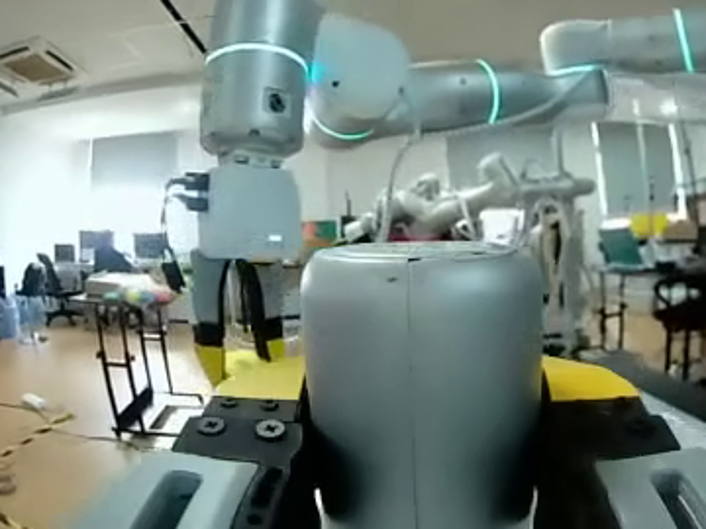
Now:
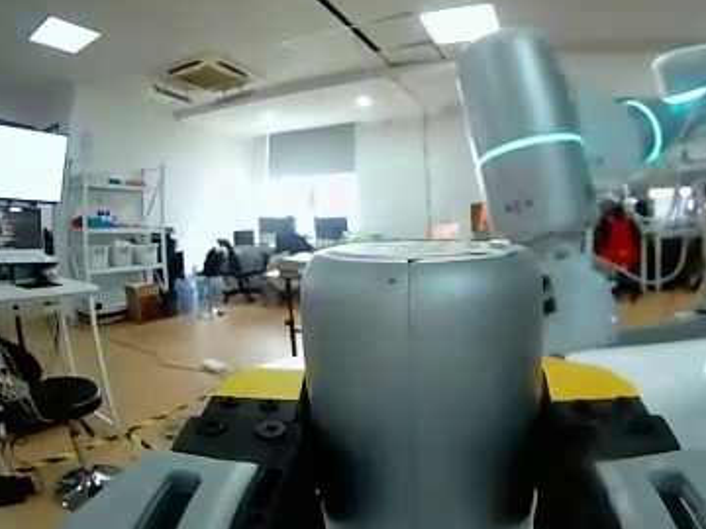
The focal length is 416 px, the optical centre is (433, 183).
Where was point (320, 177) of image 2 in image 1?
[141, 188]
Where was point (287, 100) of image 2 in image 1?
[112, 101]
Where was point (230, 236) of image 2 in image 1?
[50, 250]
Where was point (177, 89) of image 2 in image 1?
[4, 78]
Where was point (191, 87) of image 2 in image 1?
[18, 77]
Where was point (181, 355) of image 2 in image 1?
[3, 388]
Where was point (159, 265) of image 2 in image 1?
out of view
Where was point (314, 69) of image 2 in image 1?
[141, 68]
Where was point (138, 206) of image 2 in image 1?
out of view
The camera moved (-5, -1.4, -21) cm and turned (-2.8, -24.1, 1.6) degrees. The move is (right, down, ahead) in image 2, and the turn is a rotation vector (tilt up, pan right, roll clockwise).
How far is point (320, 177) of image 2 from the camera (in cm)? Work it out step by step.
Same point in image 1: (141, 188)
Lens distortion: too large to triangulate
Depth ≈ 522.8 cm
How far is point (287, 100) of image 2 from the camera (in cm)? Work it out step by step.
Same point in image 1: (112, 101)
Lens distortion: too large to triangulate
Depth ≈ 459.8 cm
